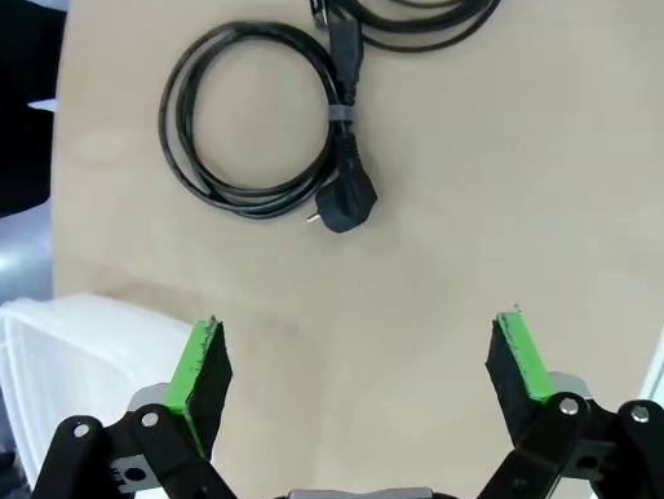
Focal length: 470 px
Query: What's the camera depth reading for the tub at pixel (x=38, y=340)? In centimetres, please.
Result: Approximately 40.9 centimeters.
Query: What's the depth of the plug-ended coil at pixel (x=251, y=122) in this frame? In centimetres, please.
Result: Approximately 36.3 centimeters.
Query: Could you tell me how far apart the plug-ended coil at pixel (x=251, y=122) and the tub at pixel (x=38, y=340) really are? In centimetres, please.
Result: Approximately 31.0 centimeters.
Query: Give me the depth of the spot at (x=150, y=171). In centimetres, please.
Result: Approximately 40.2 centimeters.
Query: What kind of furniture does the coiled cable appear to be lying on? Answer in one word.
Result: Table
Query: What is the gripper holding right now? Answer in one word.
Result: Nothing
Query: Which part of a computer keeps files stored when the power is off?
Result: The storage drive
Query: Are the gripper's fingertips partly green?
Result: Yes, both fingertips have green on them.
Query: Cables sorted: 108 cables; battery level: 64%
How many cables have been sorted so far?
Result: 108 cables
